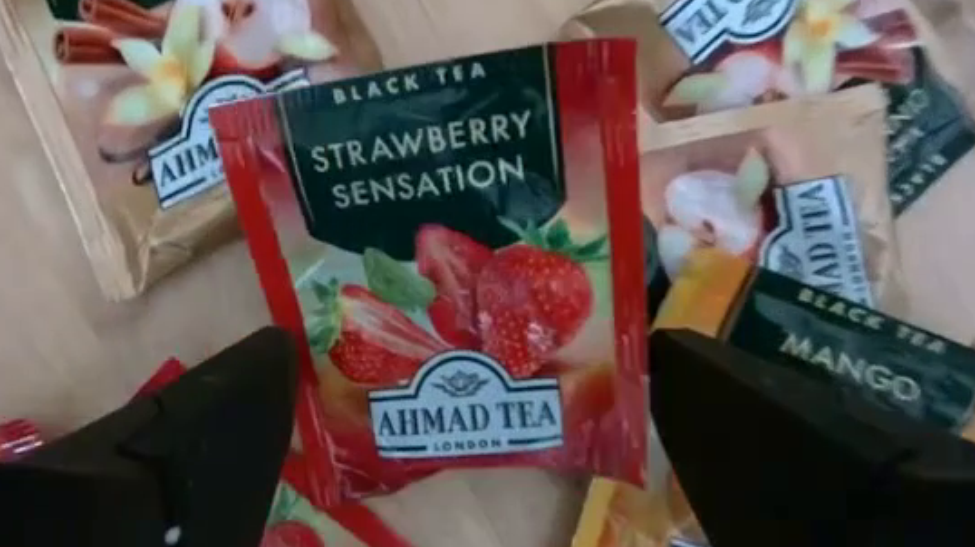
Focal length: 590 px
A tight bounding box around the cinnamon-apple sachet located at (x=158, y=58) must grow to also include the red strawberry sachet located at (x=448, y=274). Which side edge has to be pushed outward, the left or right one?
right
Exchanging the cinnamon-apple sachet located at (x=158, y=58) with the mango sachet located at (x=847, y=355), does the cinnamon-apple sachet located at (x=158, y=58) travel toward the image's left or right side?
right
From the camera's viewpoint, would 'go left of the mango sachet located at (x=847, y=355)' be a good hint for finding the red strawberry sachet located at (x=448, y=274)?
yes
